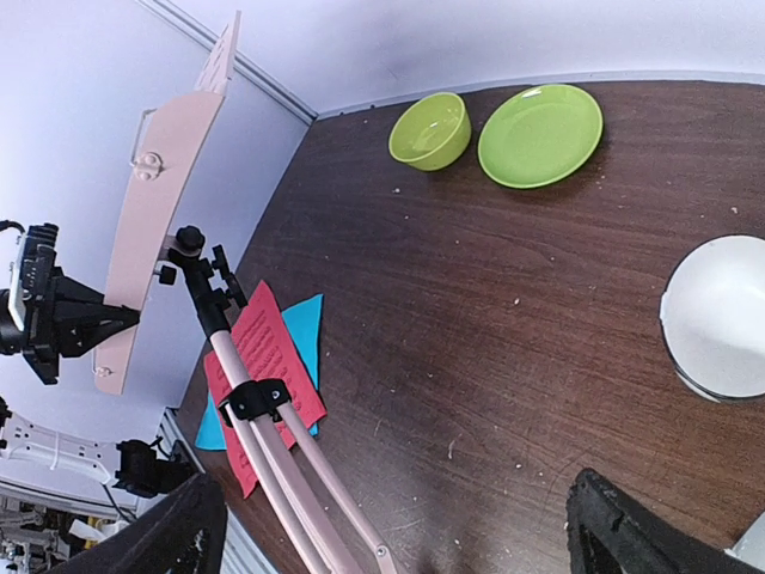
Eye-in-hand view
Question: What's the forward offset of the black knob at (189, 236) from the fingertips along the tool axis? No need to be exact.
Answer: 29 cm

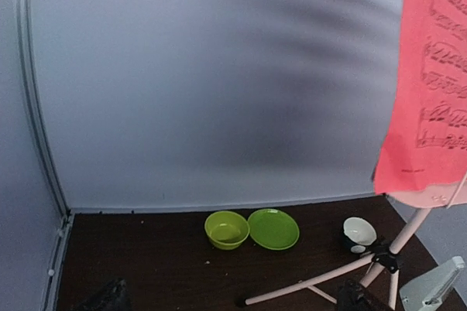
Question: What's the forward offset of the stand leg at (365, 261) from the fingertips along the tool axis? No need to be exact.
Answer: 22 cm

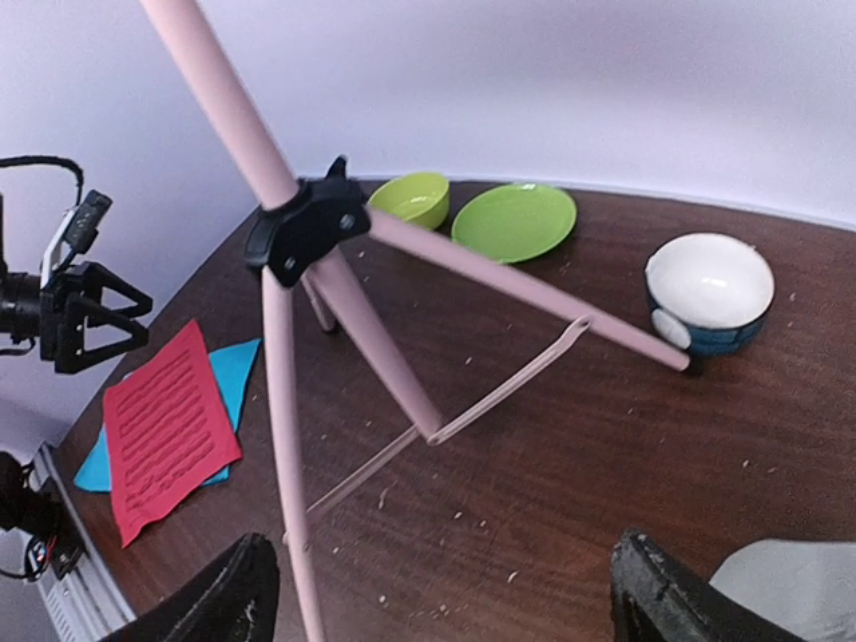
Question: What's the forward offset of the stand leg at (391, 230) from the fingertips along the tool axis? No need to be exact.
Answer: 14 cm

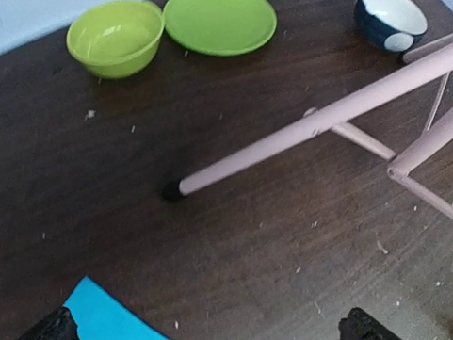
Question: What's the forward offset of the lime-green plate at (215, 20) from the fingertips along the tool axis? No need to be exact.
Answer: 38 cm

